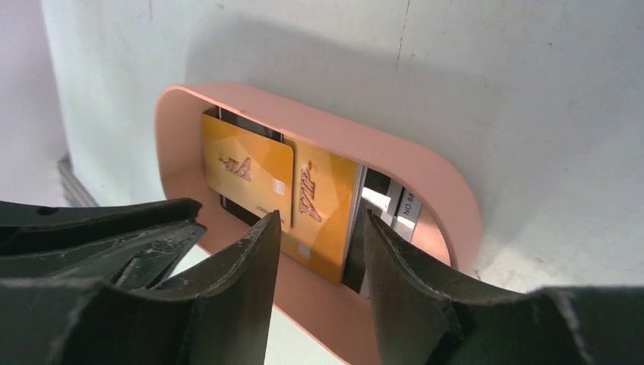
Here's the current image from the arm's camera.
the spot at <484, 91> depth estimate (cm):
12.1
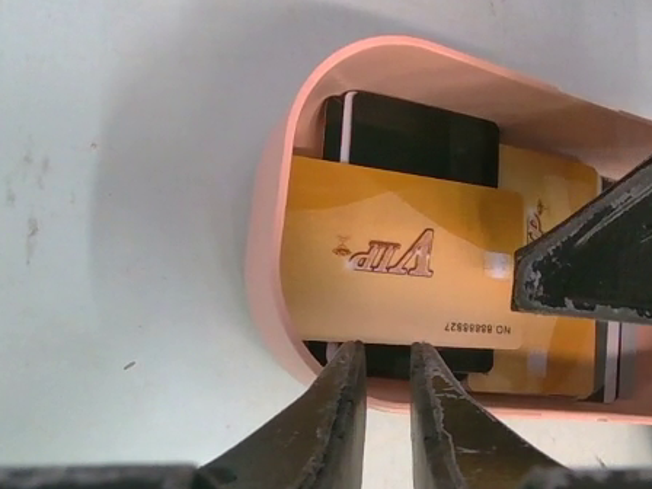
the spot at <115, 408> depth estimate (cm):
17.5
